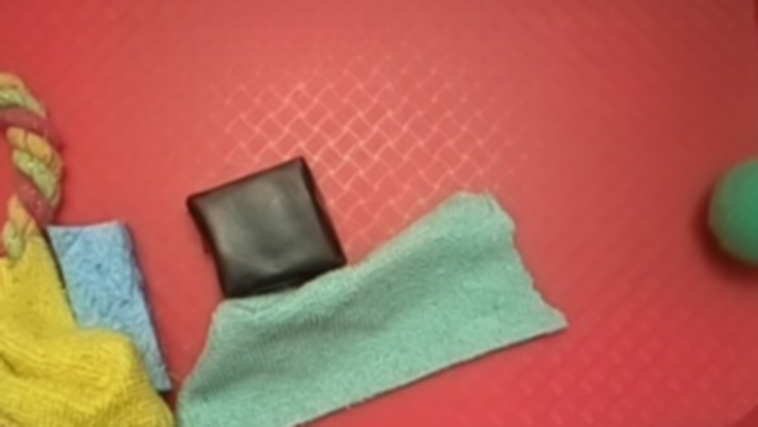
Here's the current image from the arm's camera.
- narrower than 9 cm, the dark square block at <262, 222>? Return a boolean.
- True
